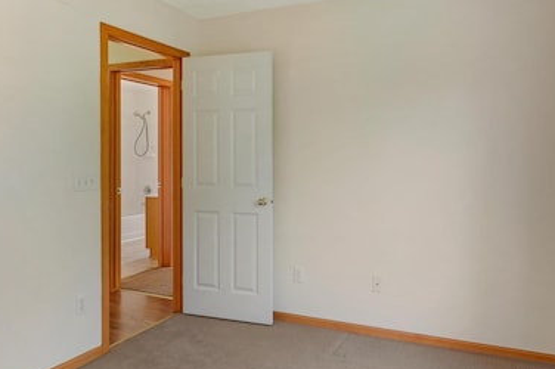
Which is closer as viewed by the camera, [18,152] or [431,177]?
[18,152]

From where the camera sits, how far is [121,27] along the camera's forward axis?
10.0 ft

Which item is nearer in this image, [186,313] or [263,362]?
[263,362]

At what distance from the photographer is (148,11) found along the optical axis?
327 centimetres

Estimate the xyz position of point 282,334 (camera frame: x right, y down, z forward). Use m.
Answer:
(0.05, 1.06, 3.40)

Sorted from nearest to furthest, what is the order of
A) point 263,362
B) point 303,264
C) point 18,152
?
point 18,152 < point 263,362 < point 303,264

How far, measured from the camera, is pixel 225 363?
2.95 metres

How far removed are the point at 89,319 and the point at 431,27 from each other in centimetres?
293

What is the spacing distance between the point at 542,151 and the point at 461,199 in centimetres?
58

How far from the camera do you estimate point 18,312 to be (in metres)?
2.57

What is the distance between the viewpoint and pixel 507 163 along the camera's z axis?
284 cm

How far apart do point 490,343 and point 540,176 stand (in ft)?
3.68

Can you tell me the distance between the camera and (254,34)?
360cm

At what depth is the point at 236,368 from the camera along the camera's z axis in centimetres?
289

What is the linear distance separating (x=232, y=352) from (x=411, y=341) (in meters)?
1.21

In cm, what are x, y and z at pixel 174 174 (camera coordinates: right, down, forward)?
(-85, -9, 385)

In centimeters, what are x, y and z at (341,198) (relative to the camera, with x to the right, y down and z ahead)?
(48, 9, 338)

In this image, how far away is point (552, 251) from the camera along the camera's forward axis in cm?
277

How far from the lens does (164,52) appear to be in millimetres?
3492

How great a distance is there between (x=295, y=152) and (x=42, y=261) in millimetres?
1820

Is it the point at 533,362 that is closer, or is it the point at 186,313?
the point at 533,362

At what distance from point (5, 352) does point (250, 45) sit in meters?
2.57

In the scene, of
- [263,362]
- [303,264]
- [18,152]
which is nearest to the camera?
[18,152]
